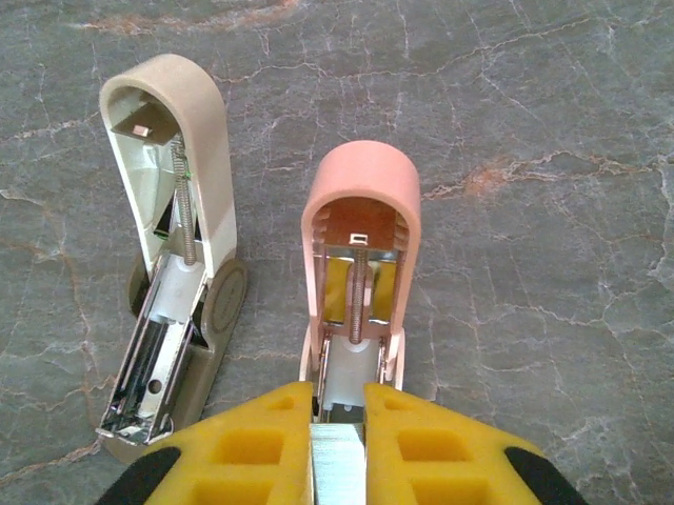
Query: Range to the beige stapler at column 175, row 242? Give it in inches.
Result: about 4.6 in
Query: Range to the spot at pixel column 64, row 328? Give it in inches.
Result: about 5.5 in
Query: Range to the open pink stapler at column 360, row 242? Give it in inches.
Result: about 3.2 in
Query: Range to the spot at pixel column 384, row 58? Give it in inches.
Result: about 6.4 in
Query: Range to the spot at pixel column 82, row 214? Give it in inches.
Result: about 6.0 in
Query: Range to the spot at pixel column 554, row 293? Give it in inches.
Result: about 5.3 in
